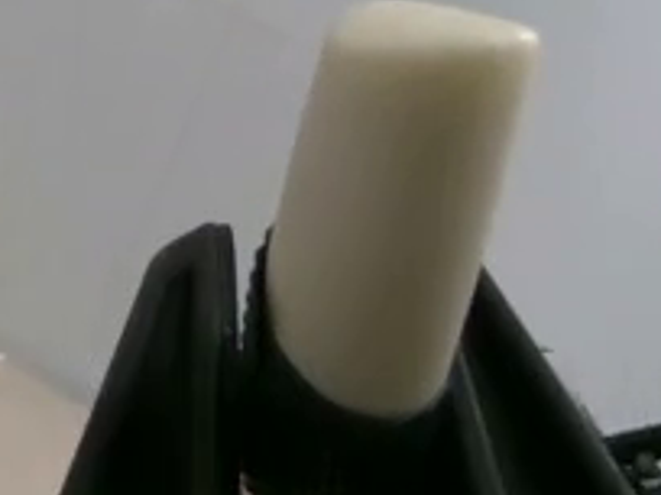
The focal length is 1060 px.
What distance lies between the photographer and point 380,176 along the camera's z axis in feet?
0.29

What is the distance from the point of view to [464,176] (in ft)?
0.29

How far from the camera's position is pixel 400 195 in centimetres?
8.8

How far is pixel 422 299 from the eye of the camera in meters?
0.09
